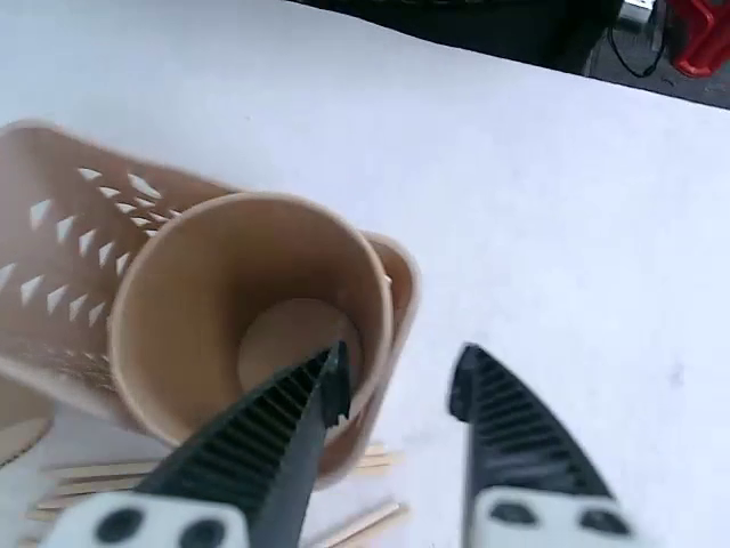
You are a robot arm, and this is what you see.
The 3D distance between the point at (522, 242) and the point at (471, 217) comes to 35 mm.
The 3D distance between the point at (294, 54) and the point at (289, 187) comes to 98 mm.
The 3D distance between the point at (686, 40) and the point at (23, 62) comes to 1319 mm.
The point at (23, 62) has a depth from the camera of 346 mm.
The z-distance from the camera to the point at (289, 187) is 327 mm.
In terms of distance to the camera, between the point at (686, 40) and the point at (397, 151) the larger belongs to the point at (686, 40).
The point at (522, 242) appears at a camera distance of 318 mm.
